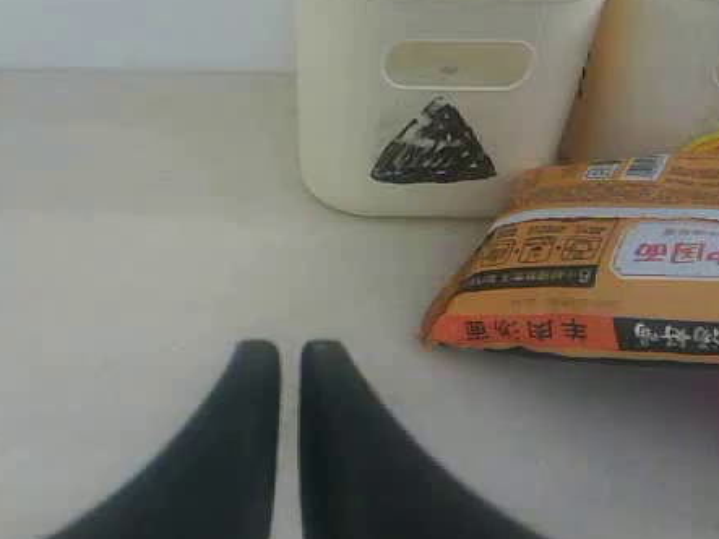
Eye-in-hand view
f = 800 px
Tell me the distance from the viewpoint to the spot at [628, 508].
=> The camera is 326 mm from the spot at [628, 508].
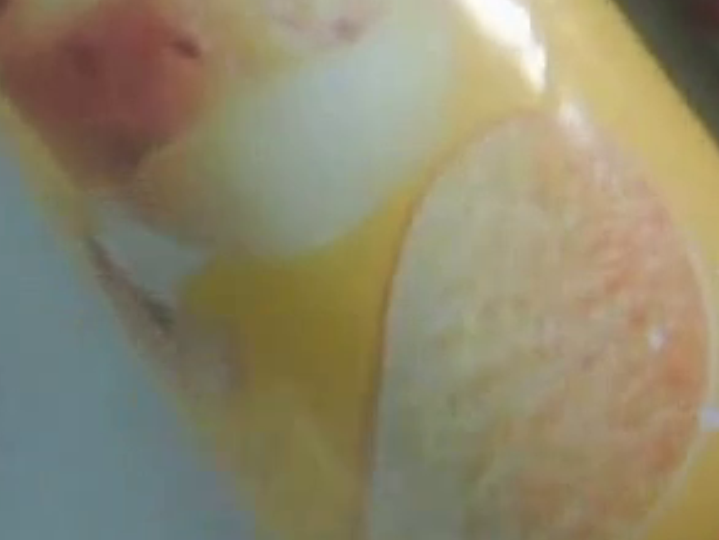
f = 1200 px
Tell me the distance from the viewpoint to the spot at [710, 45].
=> The camera is 156 mm from the spot at [710, 45].
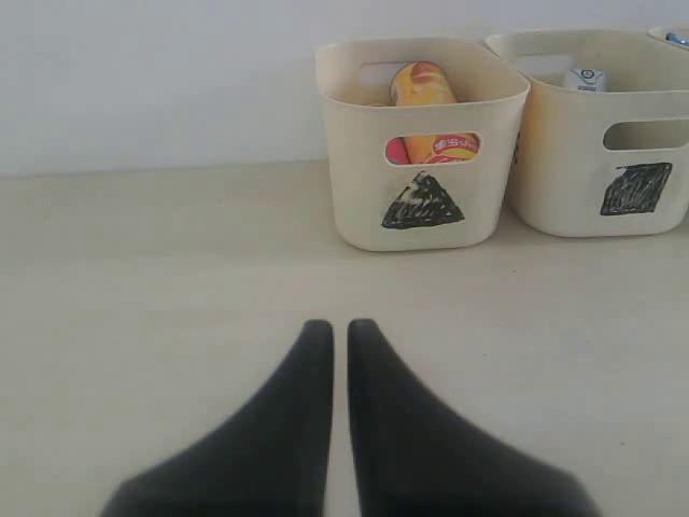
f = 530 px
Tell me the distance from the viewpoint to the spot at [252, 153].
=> The camera is 662 mm from the spot at [252, 153].
